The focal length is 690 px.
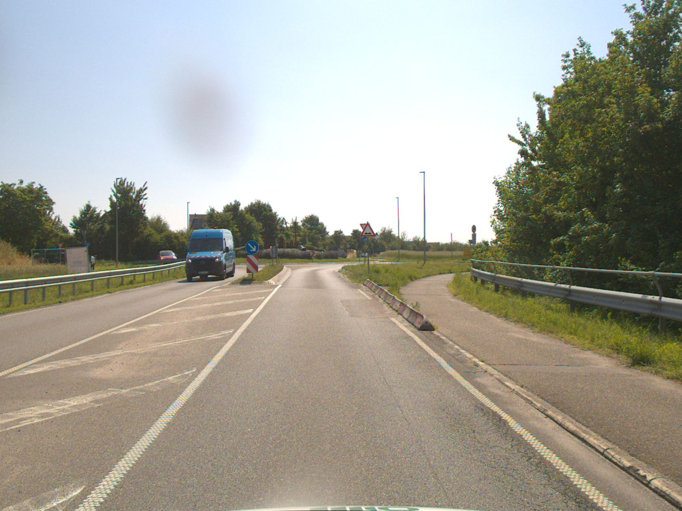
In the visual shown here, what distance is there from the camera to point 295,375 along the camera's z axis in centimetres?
842

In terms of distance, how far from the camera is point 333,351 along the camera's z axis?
10.4m

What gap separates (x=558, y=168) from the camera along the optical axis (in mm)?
24860

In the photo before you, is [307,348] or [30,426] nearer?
[30,426]

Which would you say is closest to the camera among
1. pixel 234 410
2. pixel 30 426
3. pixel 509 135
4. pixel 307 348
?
pixel 30 426

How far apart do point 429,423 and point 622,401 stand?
219 cm

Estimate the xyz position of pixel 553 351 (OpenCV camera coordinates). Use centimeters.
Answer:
(325, 139, 1059)

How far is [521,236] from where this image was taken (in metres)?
23.5

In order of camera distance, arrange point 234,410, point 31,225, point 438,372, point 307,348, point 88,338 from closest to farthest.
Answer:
point 234,410 < point 438,372 < point 307,348 < point 88,338 < point 31,225

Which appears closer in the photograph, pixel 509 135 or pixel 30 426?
pixel 30 426

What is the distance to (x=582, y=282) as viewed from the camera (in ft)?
56.3

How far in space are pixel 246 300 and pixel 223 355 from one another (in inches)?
399

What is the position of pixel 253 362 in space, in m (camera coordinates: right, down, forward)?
(-1.19, 1.39, 9.35)

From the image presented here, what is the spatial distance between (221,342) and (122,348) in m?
1.54

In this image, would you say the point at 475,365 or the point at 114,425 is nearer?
the point at 114,425

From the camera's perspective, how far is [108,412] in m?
6.37

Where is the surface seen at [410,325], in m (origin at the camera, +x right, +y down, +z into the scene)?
(1.38, 1.34, 13.81)

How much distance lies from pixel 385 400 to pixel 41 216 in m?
61.9

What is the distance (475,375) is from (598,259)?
376 inches

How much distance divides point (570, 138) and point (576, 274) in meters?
4.56

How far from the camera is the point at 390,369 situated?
29.3 ft

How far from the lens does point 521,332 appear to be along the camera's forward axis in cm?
1304

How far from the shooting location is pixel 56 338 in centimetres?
1175
